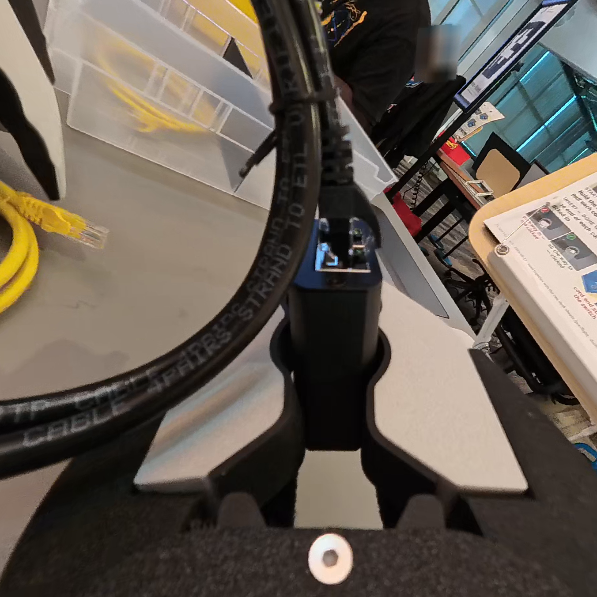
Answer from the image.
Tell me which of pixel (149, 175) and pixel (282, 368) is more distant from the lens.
That would be pixel (149, 175).
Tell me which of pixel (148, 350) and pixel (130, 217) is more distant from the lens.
That would be pixel (130, 217).
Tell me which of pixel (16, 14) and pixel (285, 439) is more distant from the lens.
That would be pixel (16, 14).
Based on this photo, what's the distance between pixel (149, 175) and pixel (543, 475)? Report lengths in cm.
approx 31.8 centimeters
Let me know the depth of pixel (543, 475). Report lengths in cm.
5.8 centimeters.
